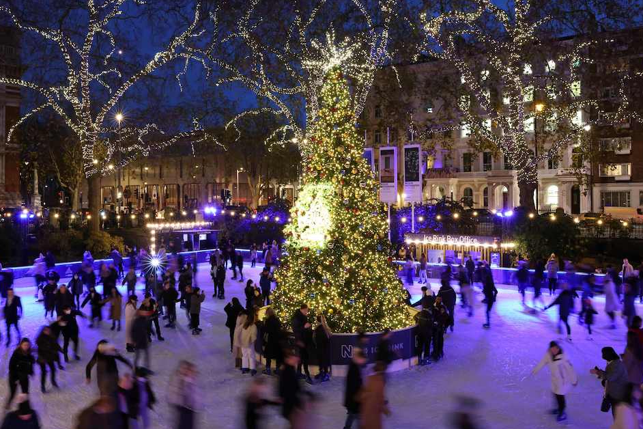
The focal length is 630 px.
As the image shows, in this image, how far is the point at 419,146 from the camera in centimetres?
2451

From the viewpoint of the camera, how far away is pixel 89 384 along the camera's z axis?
11.4 meters

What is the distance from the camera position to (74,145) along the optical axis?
144ft

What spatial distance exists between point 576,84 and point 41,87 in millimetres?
28121

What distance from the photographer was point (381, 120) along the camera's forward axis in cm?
4012

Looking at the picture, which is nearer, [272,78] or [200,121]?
[272,78]

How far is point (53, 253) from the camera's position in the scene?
2896 cm

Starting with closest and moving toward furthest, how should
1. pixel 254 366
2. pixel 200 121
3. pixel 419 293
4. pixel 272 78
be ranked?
pixel 254 366 < pixel 419 293 < pixel 272 78 < pixel 200 121

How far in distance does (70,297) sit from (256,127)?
1648 inches

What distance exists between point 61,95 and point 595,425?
35.7 metres

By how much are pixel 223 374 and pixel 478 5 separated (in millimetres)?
22468

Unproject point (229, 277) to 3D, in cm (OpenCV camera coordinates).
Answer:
(-396, 272, 2738)

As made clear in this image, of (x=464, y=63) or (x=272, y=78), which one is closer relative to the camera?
(x=464, y=63)

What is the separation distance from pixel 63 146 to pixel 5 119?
4.62 meters

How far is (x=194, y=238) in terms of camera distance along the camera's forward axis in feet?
119

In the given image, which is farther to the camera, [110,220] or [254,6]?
[110,220]

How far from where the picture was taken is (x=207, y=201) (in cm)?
7227

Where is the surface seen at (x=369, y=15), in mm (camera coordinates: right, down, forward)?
(2435, -10066, 31728)

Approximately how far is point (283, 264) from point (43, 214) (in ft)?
102

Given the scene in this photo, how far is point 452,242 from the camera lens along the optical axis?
27.1 metres

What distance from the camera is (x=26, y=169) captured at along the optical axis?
57978 mm

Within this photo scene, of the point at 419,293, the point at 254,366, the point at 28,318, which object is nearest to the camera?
the point at 254,366

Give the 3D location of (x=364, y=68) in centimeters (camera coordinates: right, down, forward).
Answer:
(225, -757, 3265)
